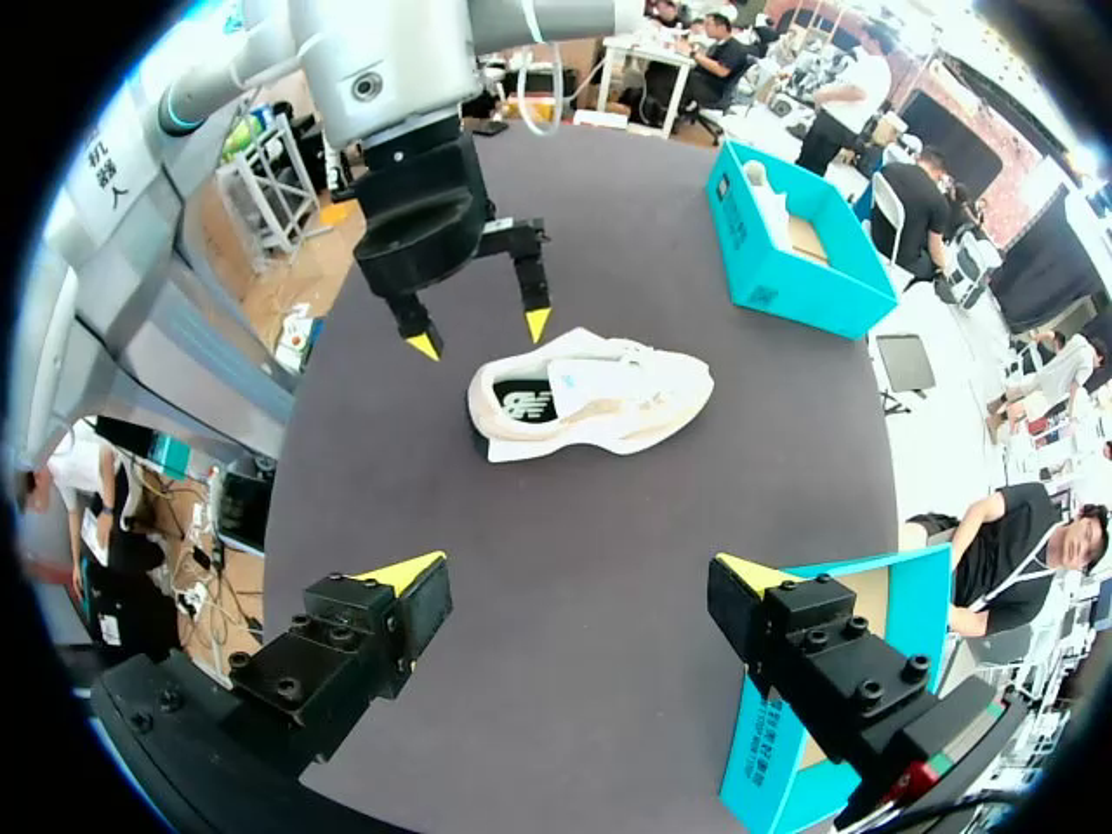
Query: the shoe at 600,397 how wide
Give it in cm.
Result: Around 12.6 cm, I'd say.
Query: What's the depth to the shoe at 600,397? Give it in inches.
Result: That's 14.6 in.
